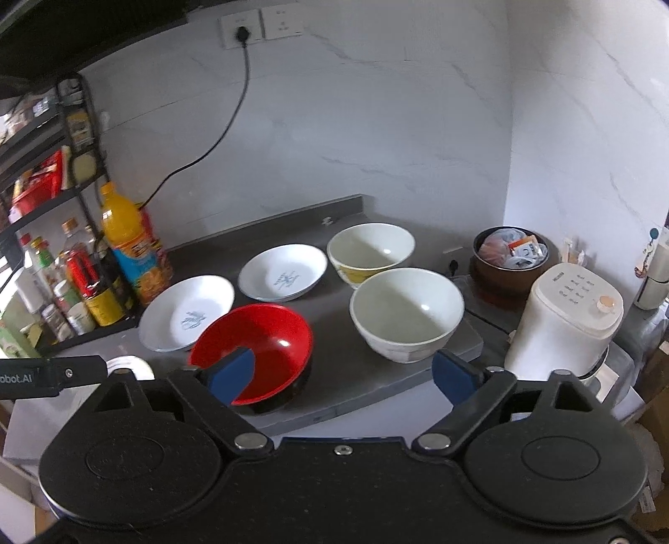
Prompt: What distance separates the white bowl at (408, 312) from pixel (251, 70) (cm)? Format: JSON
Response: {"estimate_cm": 59.8}

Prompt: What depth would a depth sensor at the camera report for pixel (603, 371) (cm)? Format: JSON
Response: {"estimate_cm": 45.2}

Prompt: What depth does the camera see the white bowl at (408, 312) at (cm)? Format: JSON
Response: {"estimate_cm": 48.4}

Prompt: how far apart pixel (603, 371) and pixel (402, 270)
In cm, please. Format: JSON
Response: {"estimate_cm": 49.2}

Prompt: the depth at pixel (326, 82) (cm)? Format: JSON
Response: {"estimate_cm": 61.6}

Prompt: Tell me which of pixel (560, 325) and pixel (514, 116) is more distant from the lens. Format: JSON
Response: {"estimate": "pixel (514, 116)"}

